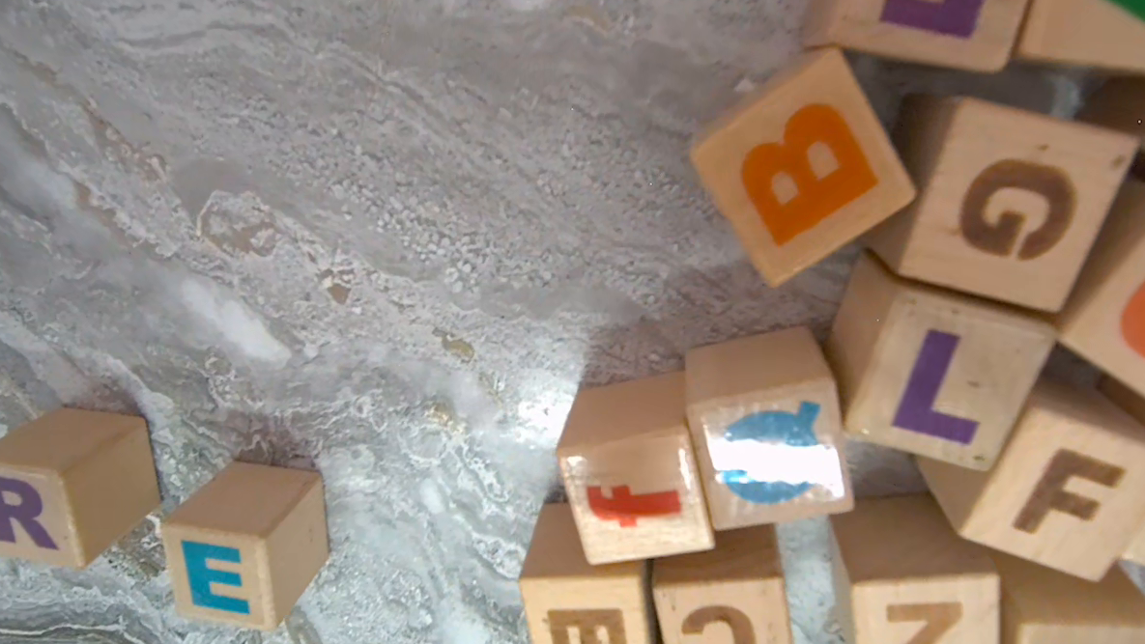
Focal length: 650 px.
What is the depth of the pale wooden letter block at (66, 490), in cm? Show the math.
Physical size ≈ 4.2 cm
Endpoints: (46, 414), (87, 564)
Size in pixels = √((87 − 46)² + (564 − 414)²) = 156 px
Distance = focal length × physical size / size in pixels = 650 × 4.2 / 156 = 17.5 cm
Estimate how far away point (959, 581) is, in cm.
13.8
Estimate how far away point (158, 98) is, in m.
0.16
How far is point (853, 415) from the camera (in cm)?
13.0
